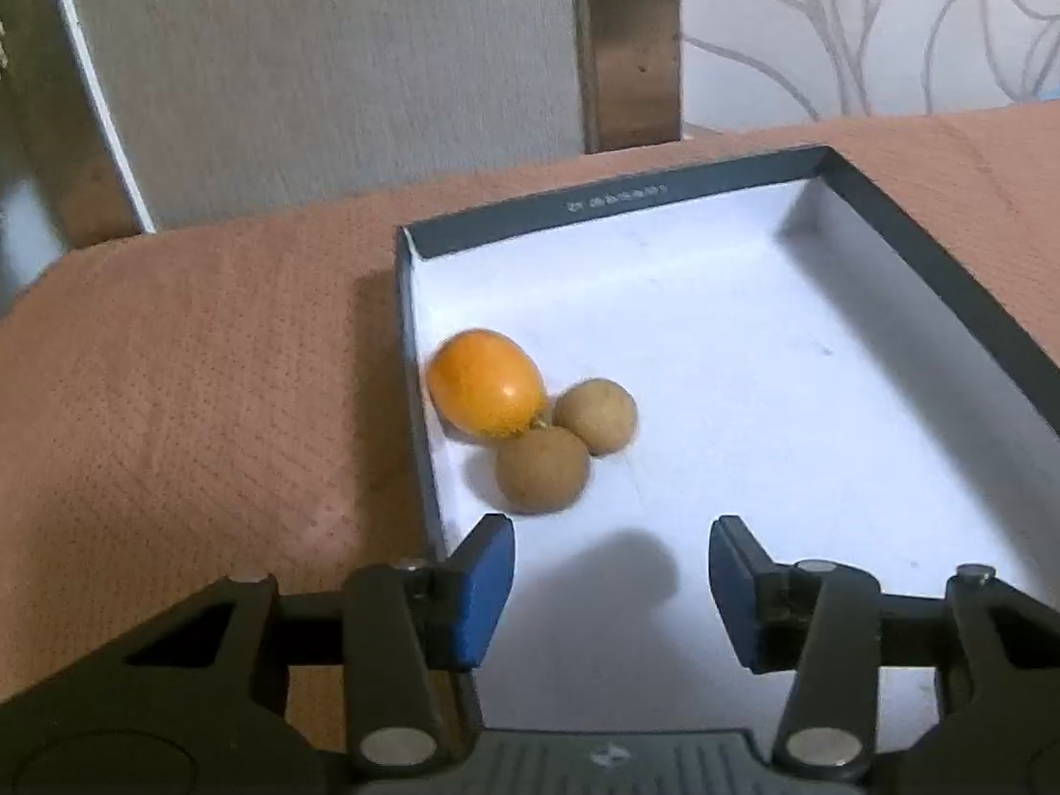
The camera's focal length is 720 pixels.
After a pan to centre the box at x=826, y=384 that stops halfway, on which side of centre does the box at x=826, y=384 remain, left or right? Right.
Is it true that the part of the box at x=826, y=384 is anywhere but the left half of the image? Yes.
